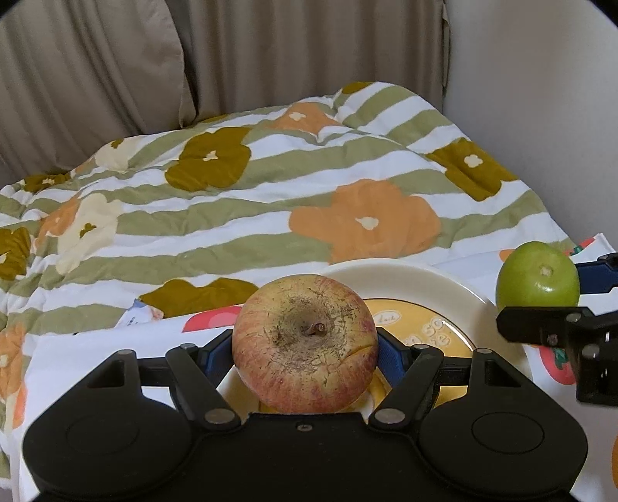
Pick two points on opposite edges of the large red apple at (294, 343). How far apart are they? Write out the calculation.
True size ≈ 6.4 cm
Opposite edges: (231, 343), (377, 343)
Apparent size = 377 - 231 = 146 px
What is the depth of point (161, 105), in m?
0.814
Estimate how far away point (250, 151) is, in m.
0.663
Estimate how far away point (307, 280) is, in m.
0.133
